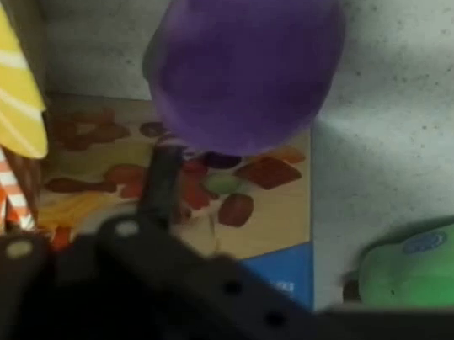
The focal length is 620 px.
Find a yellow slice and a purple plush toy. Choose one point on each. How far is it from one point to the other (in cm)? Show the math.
Yellow slice: at (3, 107), depth ~ 15.2 cm
Purple plush toy: at (246, 41), depth ~ 20.6 cm
Difference across the image ~ 6.5 cm
Depth difference = 20.6 - 15.2 = 5.4 cm
Total distance = sqrt(difference across the image**2 + depth difference**2) = sqrt(6.5**2 + 5.4**2) = 8.5 cm
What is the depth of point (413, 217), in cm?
33.4
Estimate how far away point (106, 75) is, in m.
0.293
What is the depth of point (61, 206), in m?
0.246
